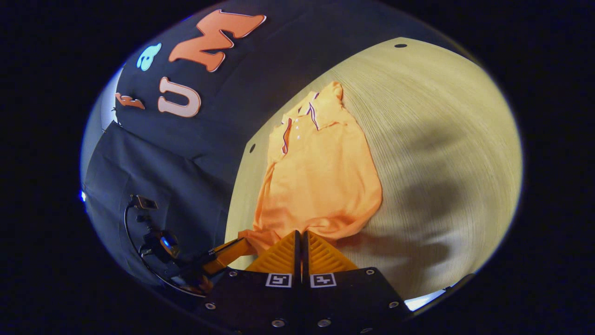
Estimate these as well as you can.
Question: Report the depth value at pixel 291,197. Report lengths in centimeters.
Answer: 28.9cm

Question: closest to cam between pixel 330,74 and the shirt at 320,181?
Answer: The shirt at 320,181

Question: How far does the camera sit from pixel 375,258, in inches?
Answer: 5.1in

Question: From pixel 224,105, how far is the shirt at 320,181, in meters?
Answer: 0.663m

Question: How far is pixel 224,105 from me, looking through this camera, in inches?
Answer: 24.0in

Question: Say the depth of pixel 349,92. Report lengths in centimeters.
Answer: 31.4cm

